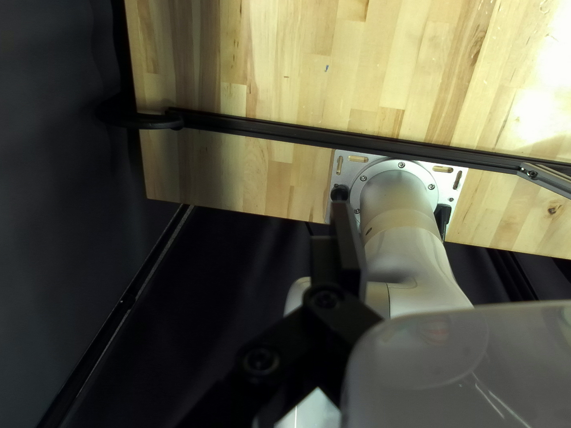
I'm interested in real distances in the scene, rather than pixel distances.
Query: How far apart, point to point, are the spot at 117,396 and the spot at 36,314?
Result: Approximately 20.0 centimeters.
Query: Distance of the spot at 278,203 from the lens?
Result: 65.8 centimeters or so.
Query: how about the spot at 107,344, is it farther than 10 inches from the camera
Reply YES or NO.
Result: YES
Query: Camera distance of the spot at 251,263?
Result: 89.6 centimeters, roughly.
